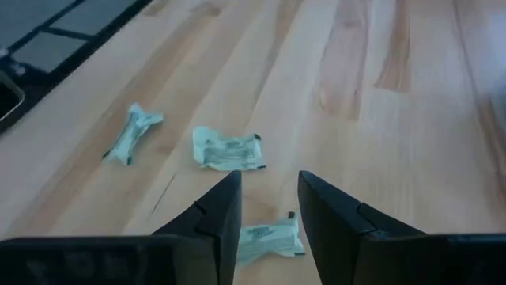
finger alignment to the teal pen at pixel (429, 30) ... not found
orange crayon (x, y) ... orange crayon not found
